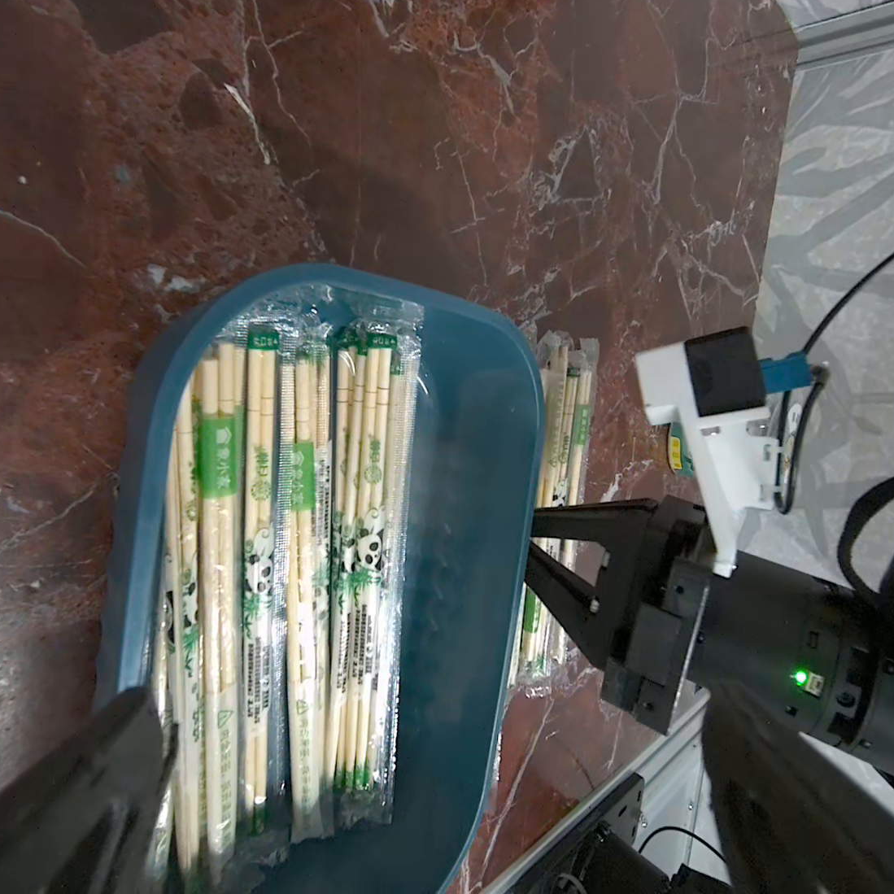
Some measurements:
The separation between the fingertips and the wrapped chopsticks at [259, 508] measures 13.0cm.
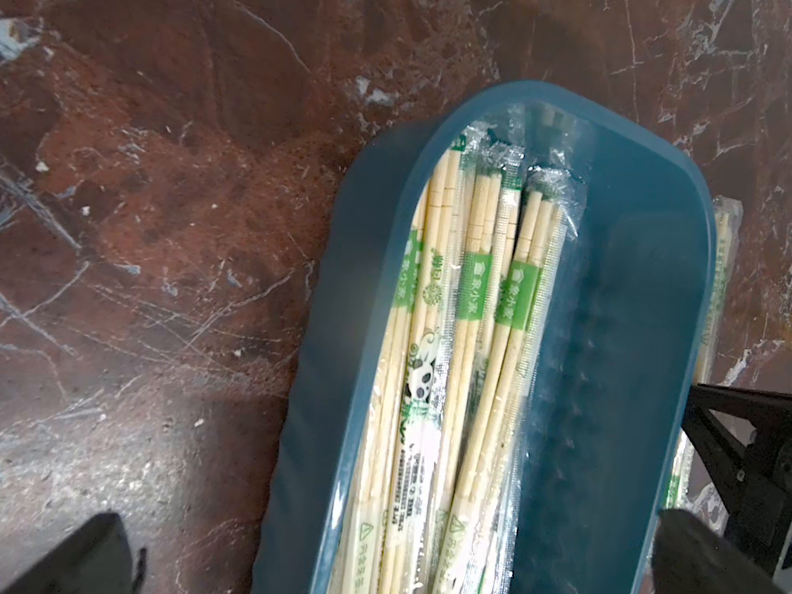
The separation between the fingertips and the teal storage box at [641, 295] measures 18.9cm.
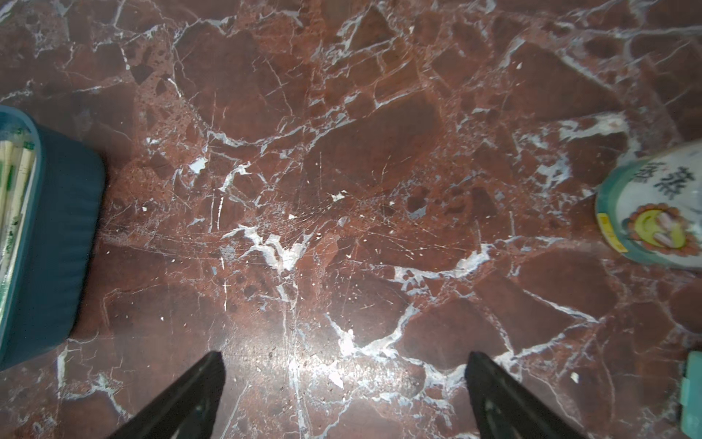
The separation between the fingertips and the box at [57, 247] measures 31.2cm.
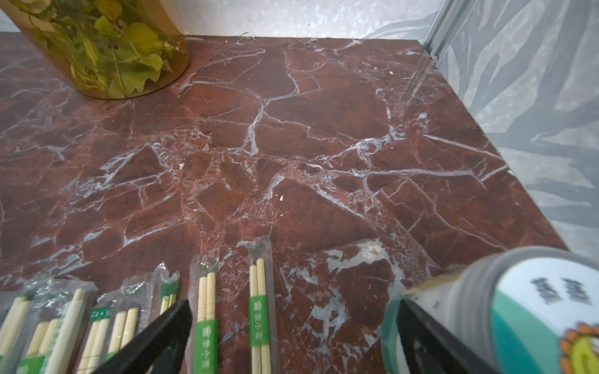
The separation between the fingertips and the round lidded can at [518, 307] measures 8.3cm.
